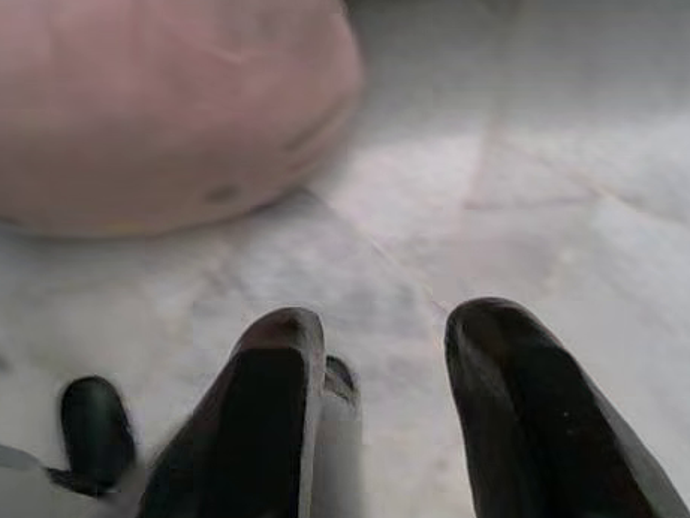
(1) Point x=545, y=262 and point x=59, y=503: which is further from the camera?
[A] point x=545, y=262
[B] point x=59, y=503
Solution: [A] point x=545, y=262
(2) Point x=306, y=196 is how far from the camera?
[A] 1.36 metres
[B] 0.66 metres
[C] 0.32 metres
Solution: [B] 0.66 metres
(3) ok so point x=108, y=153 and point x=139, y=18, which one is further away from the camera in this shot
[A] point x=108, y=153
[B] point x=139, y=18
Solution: [A] point x=108, y=153
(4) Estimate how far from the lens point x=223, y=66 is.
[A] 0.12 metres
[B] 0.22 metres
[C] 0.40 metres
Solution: [C] 0.40 metres
